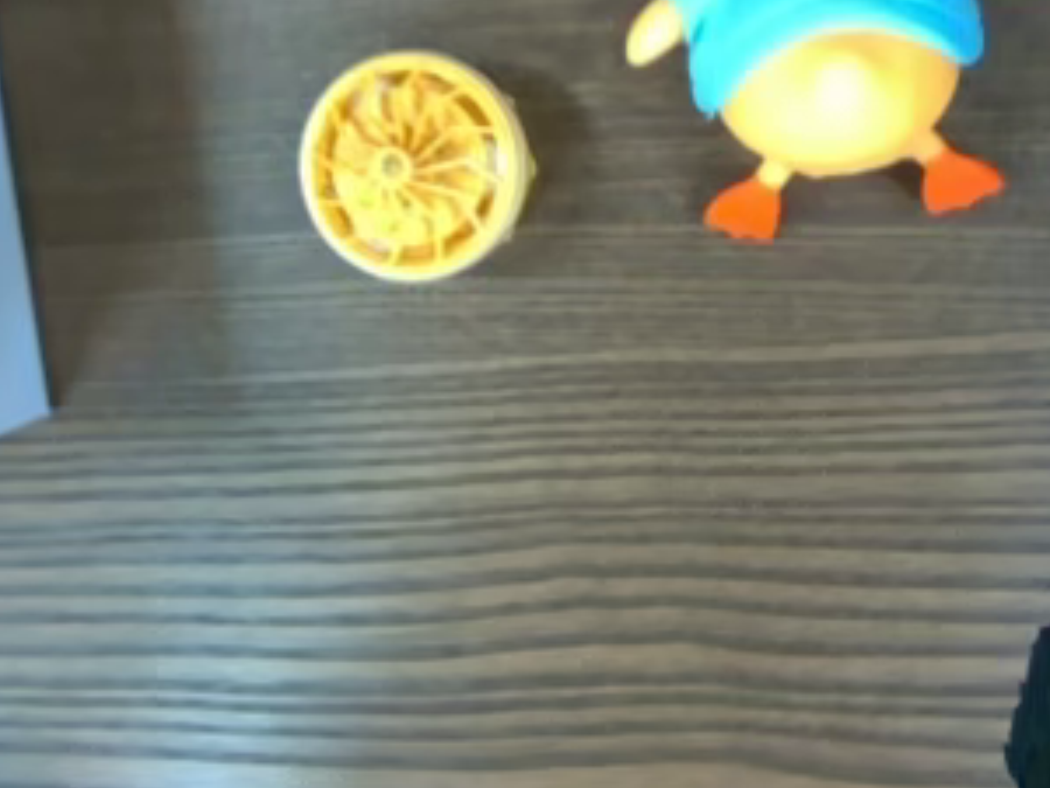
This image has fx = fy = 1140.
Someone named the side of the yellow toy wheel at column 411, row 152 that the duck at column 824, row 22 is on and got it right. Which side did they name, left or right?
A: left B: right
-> B
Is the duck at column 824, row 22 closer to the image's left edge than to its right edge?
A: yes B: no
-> B
